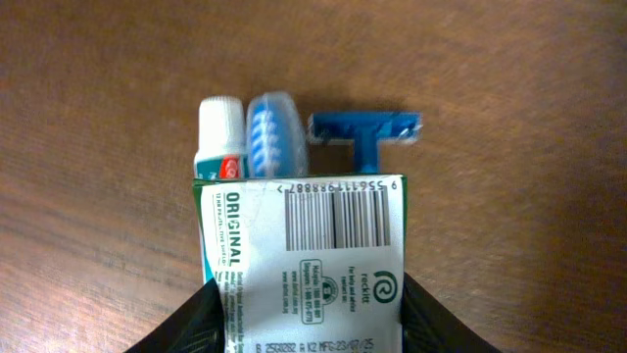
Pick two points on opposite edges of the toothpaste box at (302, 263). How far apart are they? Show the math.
Actual span ~ 5.0 cm
Endpoints: (209, 264), (402, 263)
Span in the image = sqrt((402 - 209)**2 + (264 - 263)**2) = 193 px
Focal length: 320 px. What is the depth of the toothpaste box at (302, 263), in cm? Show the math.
Distance = focal length * actual span / span in the image = 320 * 5.0 / 193 = 8.3 cm
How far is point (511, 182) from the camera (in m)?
0.128
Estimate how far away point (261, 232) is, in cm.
8.1
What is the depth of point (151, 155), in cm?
14.2
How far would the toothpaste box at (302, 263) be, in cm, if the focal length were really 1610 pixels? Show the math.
Distance = focal length * actual span / span in the image = 1610 * 5.0 / 193 = 41.7 cm
